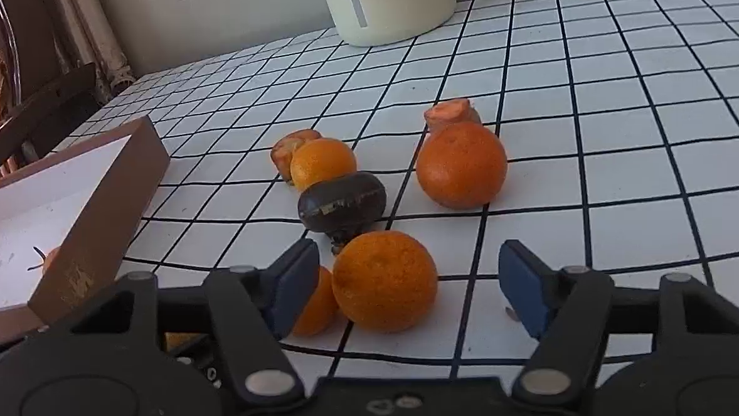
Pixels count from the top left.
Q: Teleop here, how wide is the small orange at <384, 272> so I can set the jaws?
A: about 37 mm
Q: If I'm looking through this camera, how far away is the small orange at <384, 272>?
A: about 157 mm
